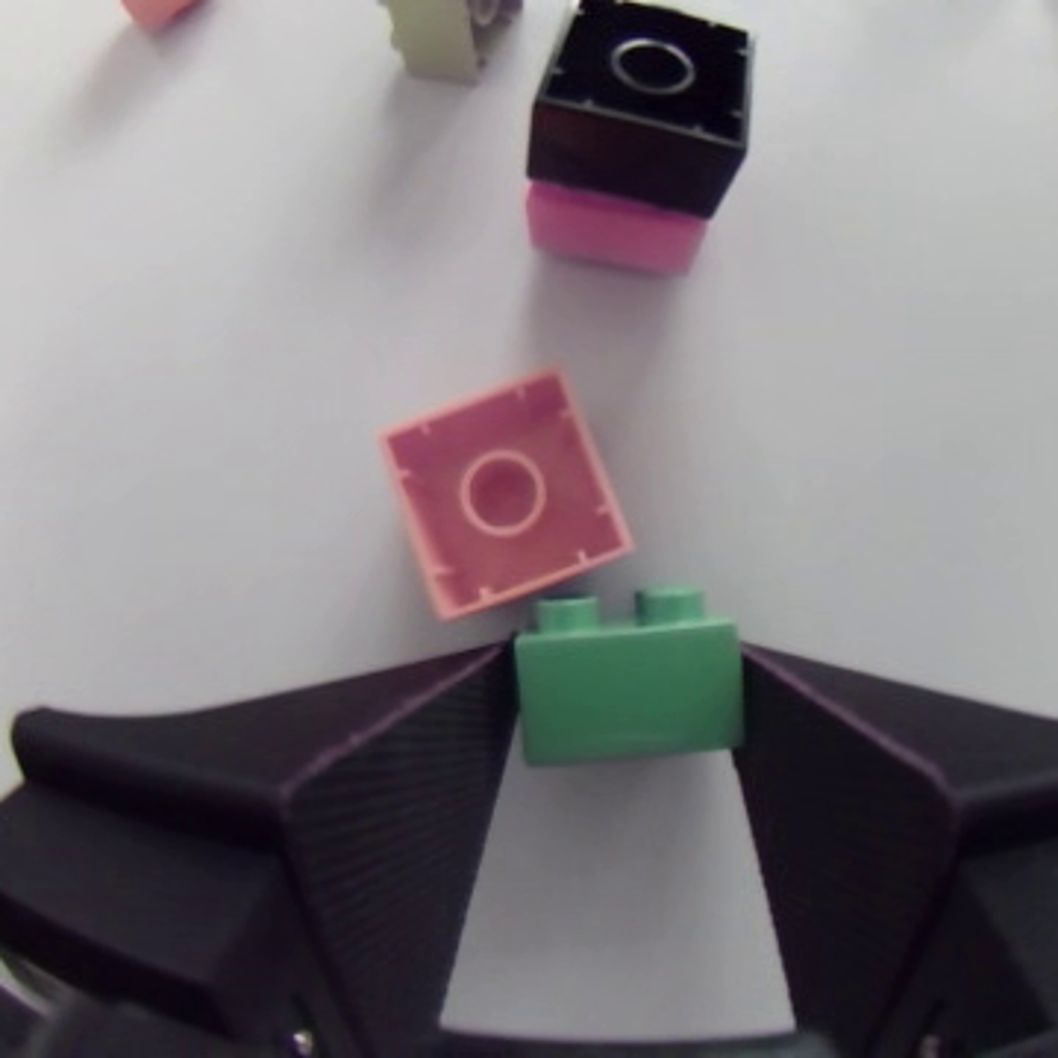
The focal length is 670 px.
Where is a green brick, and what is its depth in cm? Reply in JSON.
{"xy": [630, 689], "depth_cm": 8.9}
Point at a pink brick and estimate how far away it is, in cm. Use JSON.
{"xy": [506, 495], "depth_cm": 10.5}
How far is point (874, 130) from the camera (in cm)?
14.1
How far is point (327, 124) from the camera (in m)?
0.13
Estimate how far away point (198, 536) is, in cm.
11.8
